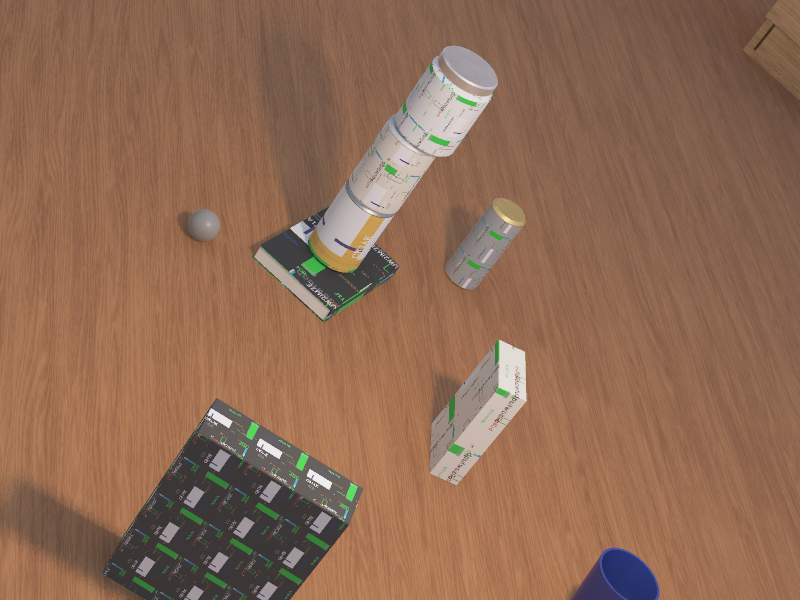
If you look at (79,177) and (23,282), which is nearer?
(23,282)

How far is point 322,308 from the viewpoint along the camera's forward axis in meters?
2.190

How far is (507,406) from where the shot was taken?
2.021 metres

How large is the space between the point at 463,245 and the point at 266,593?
819 mm

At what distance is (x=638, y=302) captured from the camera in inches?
103.78

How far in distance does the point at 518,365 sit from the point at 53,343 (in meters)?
0.539

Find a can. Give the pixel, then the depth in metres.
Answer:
(388, 171), 2.140 metres

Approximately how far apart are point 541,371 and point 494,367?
0.334 meters

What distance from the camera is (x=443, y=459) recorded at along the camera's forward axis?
2.076 meters

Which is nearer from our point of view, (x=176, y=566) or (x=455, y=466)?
(x=176, y=566)

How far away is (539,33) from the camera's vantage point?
3.130 metres

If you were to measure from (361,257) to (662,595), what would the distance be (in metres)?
0.568

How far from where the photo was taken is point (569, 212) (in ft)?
8.931

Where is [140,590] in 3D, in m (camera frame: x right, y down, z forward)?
(-0.255, 0.286, 1.719)

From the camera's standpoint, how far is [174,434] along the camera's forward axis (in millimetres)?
1912

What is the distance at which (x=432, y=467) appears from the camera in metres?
2.091

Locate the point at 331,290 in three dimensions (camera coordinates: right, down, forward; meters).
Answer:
(-0.087, -0.012, 2.212)
